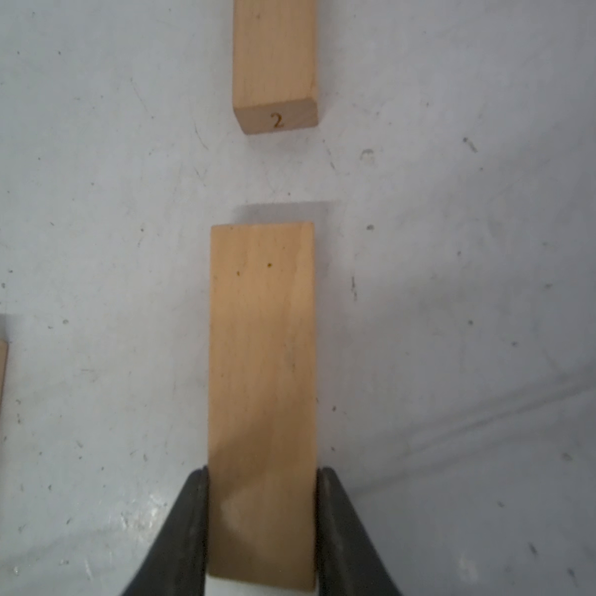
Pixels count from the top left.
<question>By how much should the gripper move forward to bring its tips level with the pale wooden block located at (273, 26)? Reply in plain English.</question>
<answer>5.5 centimetres from the fingertips.</answer>
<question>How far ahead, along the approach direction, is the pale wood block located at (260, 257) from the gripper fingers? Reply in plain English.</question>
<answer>Roughly 2.4 centimetres ahead of the tips.</answer>
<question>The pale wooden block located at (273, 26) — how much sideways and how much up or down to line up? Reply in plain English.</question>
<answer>Correction is 0.2 centimetres right and 11.0 centimetres up.</answer>
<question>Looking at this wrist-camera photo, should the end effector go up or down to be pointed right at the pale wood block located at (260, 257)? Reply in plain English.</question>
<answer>It has to go up to point at the pale wood block located at (260, 257).</answer>
